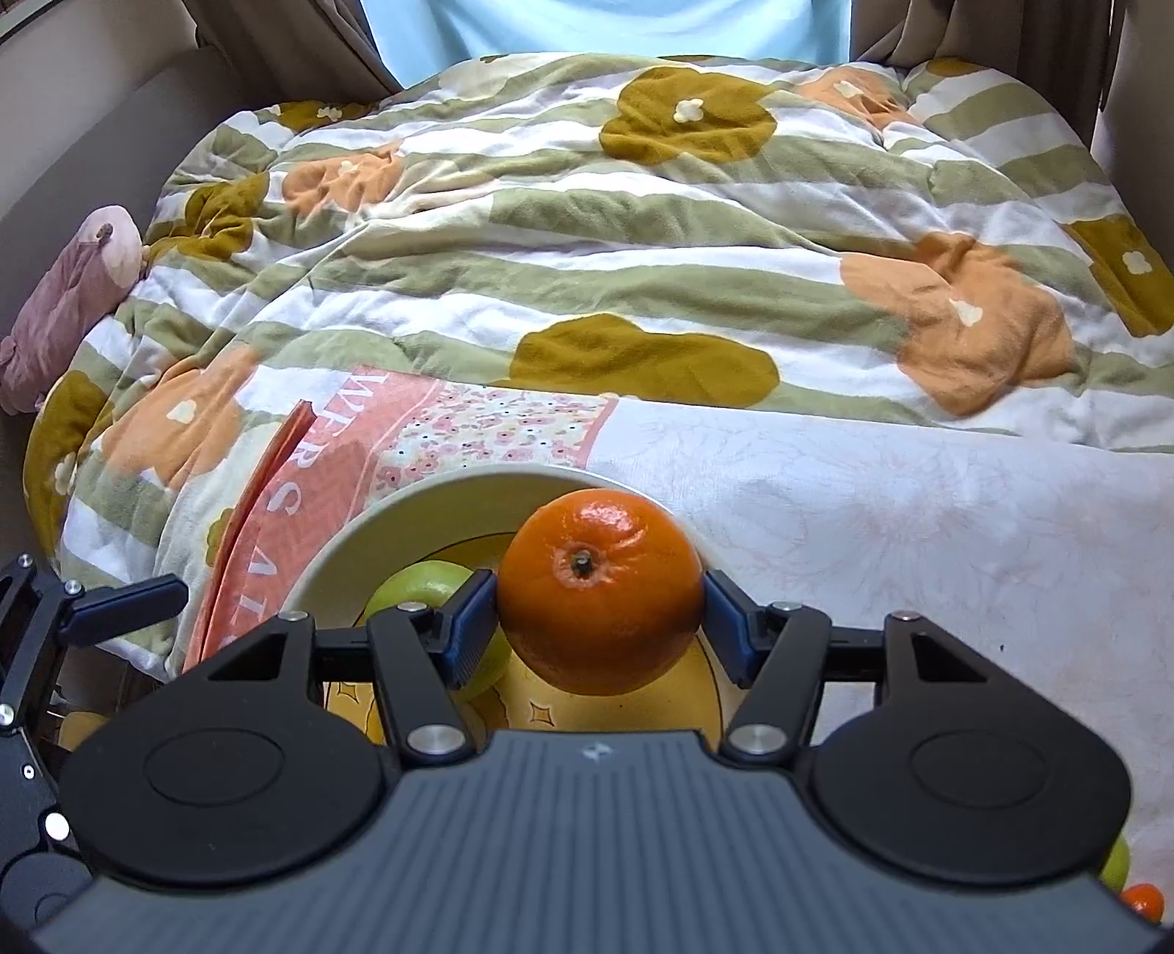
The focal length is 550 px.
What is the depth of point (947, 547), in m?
0.20
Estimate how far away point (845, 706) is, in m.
0.16
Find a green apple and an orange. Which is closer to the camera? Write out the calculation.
Green apple: at (430, 581), depth ≈ 15.8 cm
Orange: at (601, 597), depth ≈ 11.6 cm
Comparison: 11.6 < 15.8
Closer: orange
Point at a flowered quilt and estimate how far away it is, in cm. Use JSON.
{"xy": [862, 240], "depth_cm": 53.9}
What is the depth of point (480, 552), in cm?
22.4
